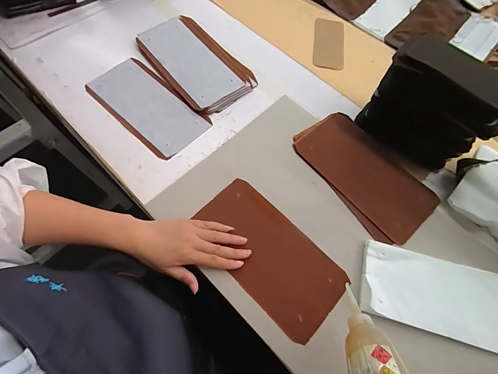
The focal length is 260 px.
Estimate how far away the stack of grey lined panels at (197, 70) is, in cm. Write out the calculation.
Edge pixels: (157, 25), (234, 101)
True size ≈ 23.8 cm
Size in the image = √((234 − 157)² + (101 − 25)²) = 108 px
Distance from the camera = focal length × true size ÷ size in the image = 260 × 23.8 ÷ 108 = 57.3 cm
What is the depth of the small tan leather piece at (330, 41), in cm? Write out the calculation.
Edge pixels: (331, 20), (328, 69)
True size ≈ 11.8 cm
Size in the image = √((331 − 328)² + (69 − 20)²) = 49 px
Distance from the camera = focal length × true size ÷ size in the image = 260 × 11.8 ÷ 49 = 62.6 cm
